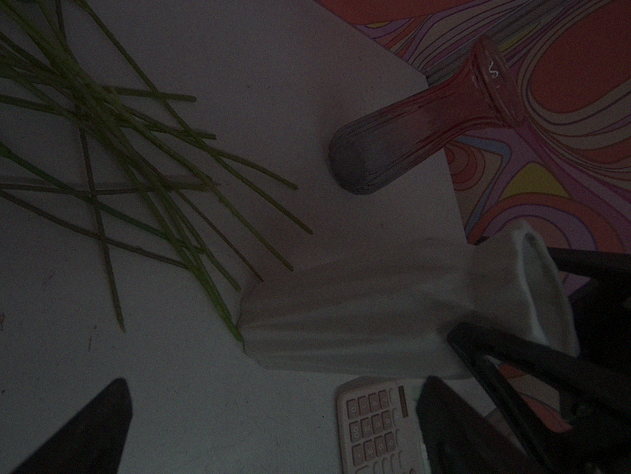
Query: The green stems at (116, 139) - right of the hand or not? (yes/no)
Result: No.
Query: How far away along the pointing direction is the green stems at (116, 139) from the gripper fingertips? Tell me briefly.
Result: I'd say 22.4 cm.
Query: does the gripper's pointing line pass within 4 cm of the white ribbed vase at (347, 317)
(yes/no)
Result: No.
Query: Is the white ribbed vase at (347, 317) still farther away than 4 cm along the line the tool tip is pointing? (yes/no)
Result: Yes.
